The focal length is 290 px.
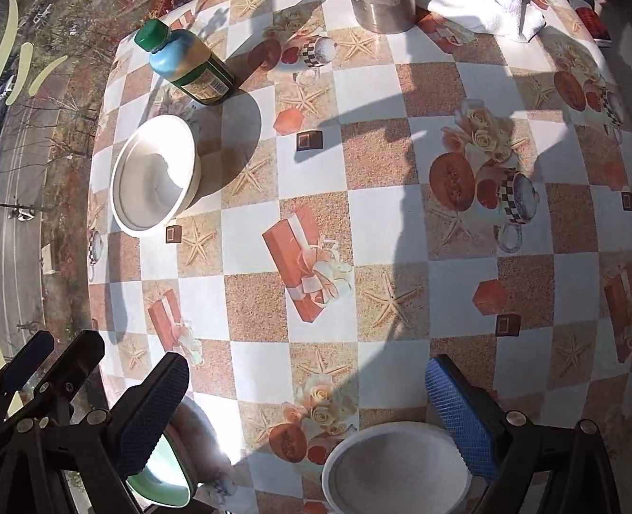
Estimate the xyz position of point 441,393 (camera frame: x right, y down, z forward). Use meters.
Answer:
(0.046, 0.048, 0.091)

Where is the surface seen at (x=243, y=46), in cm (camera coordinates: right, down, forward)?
(-7.8, -23.7, 26.3)

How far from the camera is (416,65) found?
0.217 m

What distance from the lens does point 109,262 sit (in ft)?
0.979

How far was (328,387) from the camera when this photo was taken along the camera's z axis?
23.1 cm

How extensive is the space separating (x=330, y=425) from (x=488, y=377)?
14.2 centimetres

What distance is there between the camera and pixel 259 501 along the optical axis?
24.3 centimetres

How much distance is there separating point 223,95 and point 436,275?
25.9cm

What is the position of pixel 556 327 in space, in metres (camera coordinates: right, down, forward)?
(0.205, 0.056, 0.184)

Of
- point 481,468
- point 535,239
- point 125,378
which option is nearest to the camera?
point 481,468

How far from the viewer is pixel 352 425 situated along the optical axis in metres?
0.225

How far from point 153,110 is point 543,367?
49.3 centimetres

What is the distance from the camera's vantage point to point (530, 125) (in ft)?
0.626

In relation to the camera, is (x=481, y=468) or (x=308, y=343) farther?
(x=308, y=343)

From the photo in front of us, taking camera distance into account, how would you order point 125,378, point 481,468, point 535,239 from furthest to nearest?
point 125,378 → point 535,239 → point 481,468

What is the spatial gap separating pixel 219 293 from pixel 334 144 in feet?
0.543

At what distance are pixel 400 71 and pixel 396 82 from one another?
1.4 centimetres

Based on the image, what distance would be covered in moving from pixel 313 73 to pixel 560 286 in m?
0.289

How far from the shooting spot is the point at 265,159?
0.250 m

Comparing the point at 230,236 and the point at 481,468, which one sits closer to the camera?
the point at 481,468

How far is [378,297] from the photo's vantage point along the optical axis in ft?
0.734

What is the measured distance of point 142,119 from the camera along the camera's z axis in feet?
0.966
